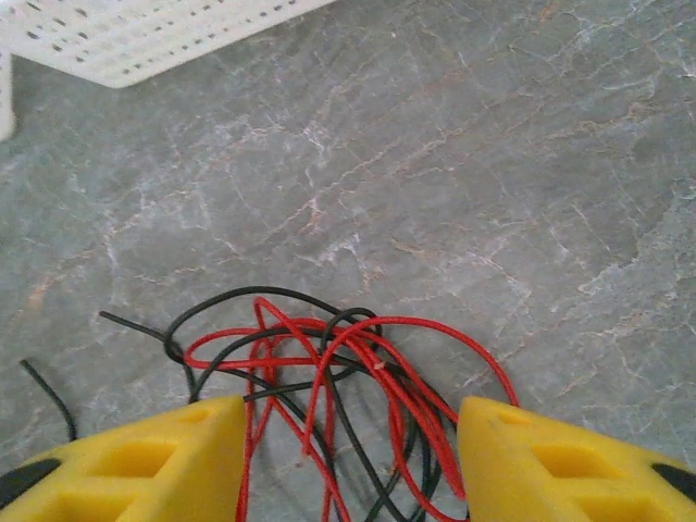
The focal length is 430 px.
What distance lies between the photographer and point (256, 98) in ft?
0.853

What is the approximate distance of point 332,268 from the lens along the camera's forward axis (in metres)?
0.225

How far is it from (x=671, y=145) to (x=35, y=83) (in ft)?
1.347

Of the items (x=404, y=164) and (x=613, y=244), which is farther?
(x=404, y=164)

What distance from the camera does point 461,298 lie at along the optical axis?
20.4 centimetres

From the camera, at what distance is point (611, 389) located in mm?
181

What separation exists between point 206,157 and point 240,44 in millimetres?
78

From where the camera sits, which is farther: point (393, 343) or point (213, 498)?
point (393, 343)

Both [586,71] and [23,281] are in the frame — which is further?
[23,281]

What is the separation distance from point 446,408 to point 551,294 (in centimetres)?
7.1

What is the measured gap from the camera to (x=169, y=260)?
25.2 cm

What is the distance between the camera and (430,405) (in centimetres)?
19.2

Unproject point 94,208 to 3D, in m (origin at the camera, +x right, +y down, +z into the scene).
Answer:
(-0.169, -0.032, 0.276)

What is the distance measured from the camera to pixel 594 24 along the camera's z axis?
215 millimetres

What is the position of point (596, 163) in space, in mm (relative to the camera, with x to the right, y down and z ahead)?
(116, -45, 201)

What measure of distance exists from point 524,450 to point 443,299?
141 mm

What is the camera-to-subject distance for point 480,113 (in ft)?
0.725

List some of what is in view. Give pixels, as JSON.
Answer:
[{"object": "cables", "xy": [325, 348]}]
